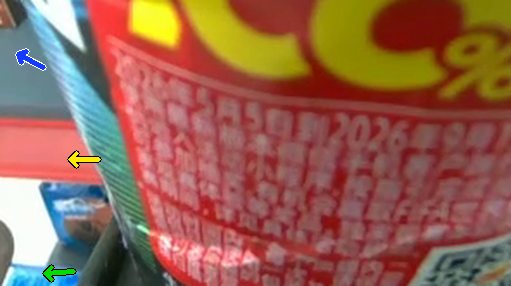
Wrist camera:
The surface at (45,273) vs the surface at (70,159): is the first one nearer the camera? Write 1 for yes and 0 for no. 0
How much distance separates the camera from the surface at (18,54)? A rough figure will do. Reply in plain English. About 0.37 m.
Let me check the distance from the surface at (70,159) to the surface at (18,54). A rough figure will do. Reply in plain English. Approximately 0.09 m.
